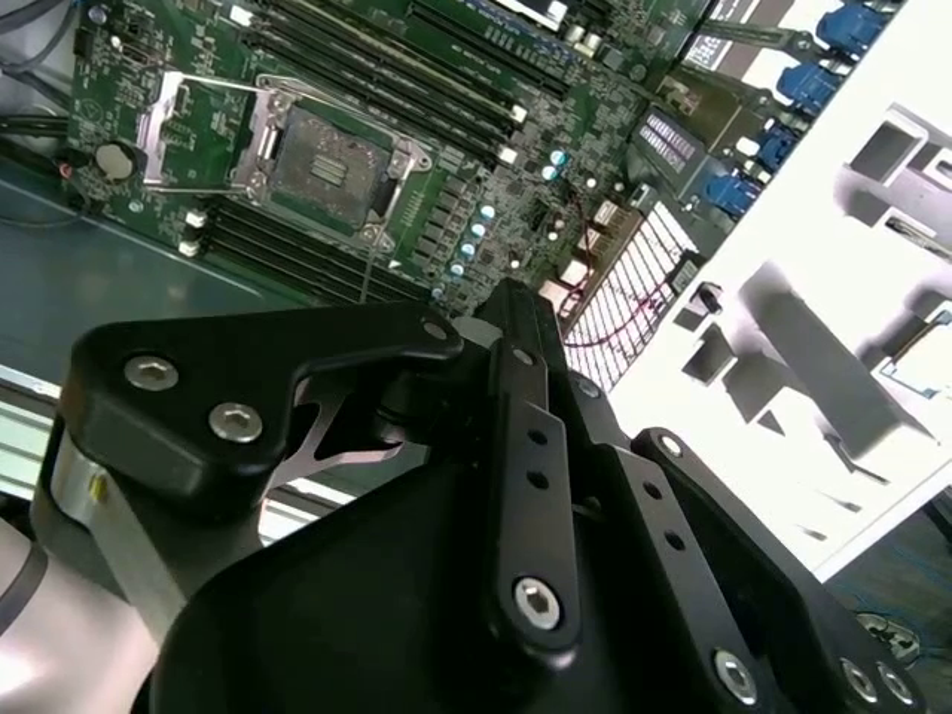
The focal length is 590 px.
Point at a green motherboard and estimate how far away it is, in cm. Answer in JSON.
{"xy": [329, 149], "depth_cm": 33.1}
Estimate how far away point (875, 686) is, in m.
0.08
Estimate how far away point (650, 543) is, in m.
0.08
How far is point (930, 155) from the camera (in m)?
0.32
